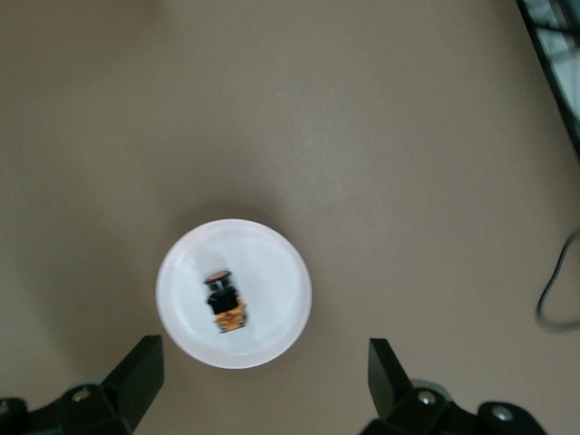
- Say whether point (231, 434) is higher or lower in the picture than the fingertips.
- lower
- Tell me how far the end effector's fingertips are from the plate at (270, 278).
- 26.9cm
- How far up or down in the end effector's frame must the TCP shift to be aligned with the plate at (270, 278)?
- down by 4.4cm
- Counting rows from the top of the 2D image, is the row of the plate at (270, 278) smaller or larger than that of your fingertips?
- smaller
